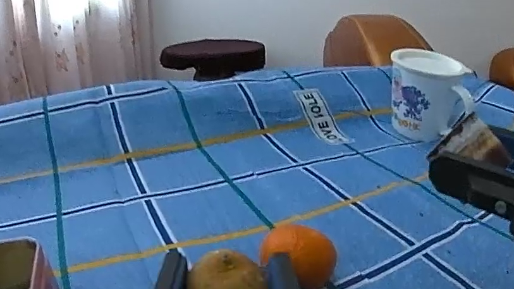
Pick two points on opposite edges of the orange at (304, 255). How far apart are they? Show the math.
Actual span ≈ 4.6 cm
Endpoints: (267, 234), (333, 272)
Span in the image = sqrt((333 - 267)^2 + (272 - 234)^2) = 76 px
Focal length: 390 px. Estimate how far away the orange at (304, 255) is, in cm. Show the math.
Depth = focal length * actual span / span in the image = 390 * 4.6 / 76 = 23.6 cm
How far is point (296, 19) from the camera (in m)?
2.368
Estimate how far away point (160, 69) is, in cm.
252.1
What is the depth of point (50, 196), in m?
0.333
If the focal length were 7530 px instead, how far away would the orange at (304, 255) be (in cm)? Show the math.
Depth = focal length * actual span / span in the image = 7530 * 4.6 / 76 = 455.8 cm
